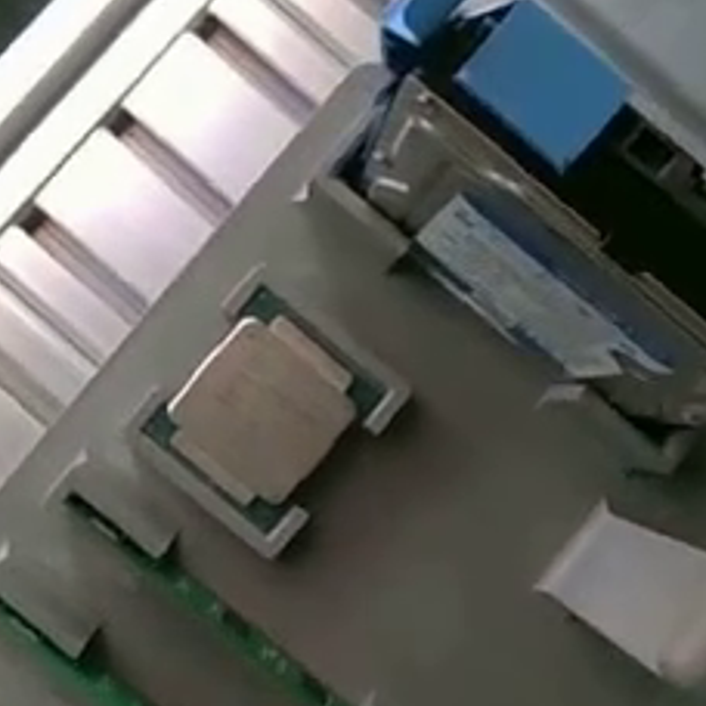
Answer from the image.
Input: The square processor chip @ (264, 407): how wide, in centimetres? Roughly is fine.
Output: Approximately 4cm.
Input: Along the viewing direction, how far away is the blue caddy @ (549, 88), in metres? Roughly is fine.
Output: Approximately 0.21m.
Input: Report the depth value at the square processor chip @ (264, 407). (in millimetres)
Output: Approximately 350mm.
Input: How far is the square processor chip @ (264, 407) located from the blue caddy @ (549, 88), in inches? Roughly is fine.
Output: Approximately 6in.
